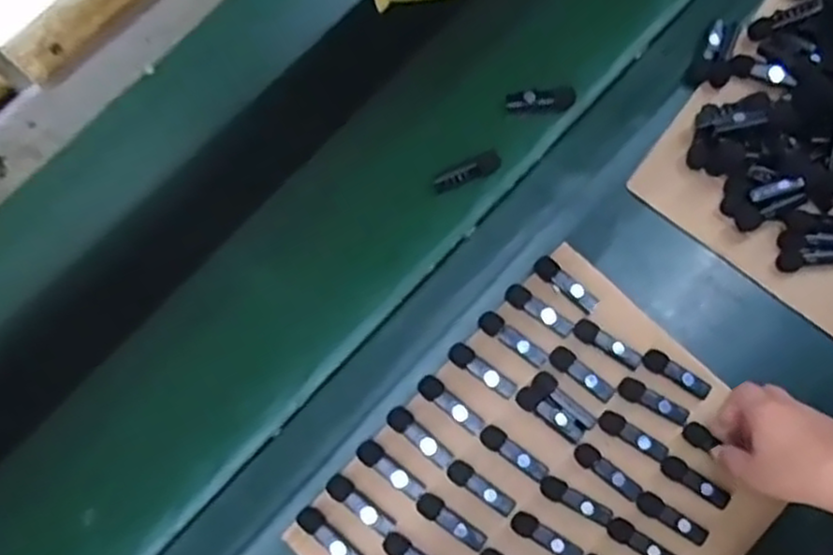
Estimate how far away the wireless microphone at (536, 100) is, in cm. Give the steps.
Edges: (504, 104), (576, 98)
Real size across the view: about 6.8 cm
Size in pixels = sqrt((576 - 504)^2 + (104 - 98)^2) = 72 px
Focal length: about 740 px
Distance from the camera = focal length * real size / size in pixels = 740 * 6.8 / 72 = 69.9 cm
